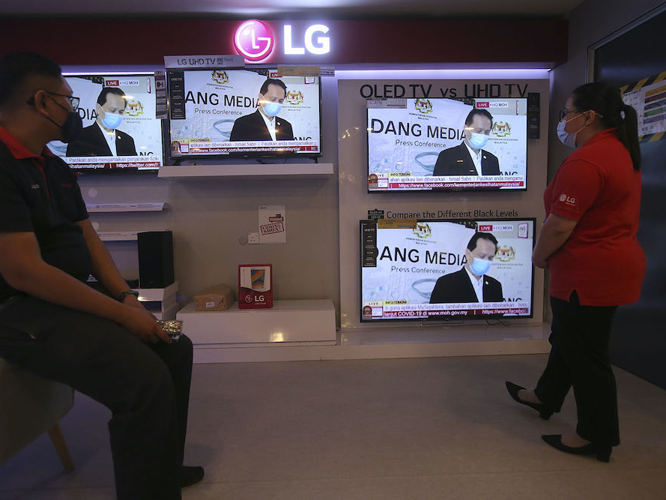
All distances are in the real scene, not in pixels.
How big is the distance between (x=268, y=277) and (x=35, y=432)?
1949mm

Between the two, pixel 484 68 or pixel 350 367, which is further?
pixel 484 68

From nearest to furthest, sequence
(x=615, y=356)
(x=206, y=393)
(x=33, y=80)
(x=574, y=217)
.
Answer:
(x=33, y=80) < (x=574, y=217) < (x=206, y=393) < (x=615, y=356)

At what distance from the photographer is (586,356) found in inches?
70.5

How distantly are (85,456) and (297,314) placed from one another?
61.9 inches

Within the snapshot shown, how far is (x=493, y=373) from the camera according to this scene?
9.41ft

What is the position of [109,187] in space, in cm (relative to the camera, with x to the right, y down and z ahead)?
(-185, -51, 341)

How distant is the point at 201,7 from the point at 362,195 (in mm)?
1869

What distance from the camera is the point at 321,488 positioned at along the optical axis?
168 centimetres

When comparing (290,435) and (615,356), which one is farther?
(615,356)

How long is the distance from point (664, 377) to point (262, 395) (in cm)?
244

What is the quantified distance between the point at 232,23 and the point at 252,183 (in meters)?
1.23

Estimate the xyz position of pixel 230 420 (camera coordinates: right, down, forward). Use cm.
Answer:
(-55, 91, 224)

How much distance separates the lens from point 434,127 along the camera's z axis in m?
3.31

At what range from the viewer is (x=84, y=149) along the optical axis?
320 centimetres

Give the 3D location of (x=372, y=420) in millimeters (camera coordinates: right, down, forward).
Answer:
(207, 895, 2225)

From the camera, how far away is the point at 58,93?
139cm

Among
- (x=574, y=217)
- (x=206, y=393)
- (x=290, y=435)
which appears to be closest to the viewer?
(x=574, y=217)

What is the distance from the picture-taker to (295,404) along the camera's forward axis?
7.92ft

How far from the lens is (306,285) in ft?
11.8

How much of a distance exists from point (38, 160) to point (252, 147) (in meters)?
1.94

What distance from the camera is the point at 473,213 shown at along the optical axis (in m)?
3.50

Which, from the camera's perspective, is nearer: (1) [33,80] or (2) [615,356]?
(1) [33,80]
